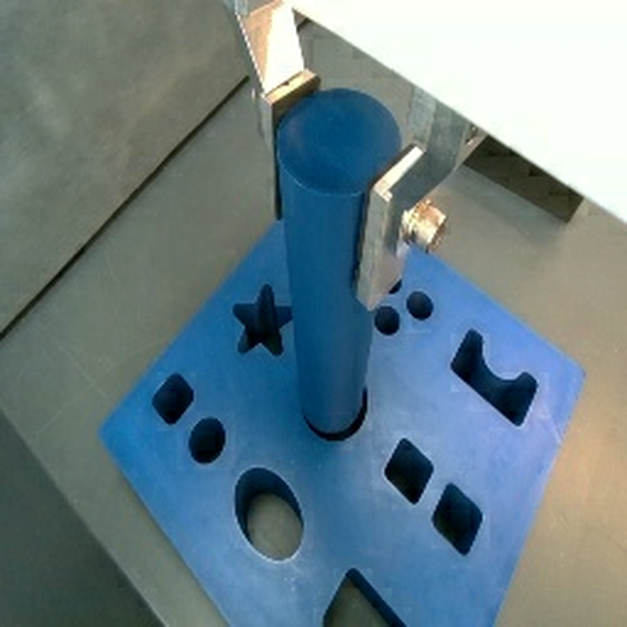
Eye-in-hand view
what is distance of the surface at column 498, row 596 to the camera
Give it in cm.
20.4

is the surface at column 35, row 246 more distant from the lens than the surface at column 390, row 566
Yes.

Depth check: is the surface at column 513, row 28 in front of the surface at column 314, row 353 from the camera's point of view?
Yes.

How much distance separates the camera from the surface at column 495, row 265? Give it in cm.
35.4

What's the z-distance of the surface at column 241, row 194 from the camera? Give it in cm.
39.3

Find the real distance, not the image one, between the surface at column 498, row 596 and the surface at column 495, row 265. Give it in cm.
22.3

